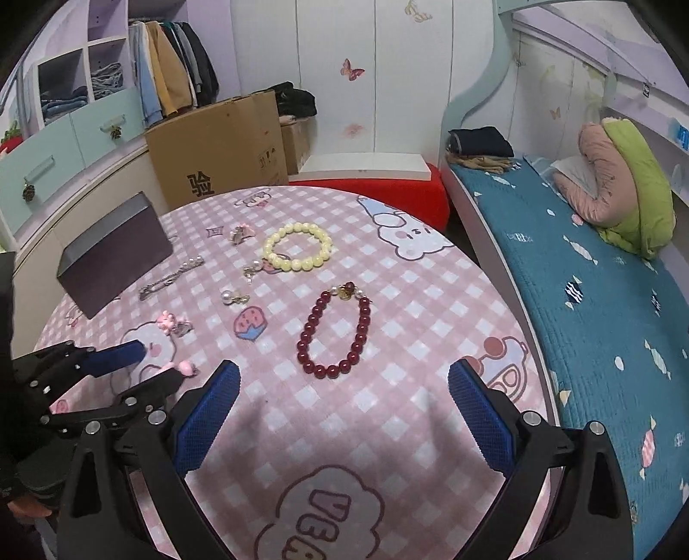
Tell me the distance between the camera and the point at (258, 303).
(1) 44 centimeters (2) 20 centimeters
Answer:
(2)
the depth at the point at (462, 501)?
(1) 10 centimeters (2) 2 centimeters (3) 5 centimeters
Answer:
(1)
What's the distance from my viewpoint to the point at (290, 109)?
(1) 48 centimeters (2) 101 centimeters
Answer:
(2)
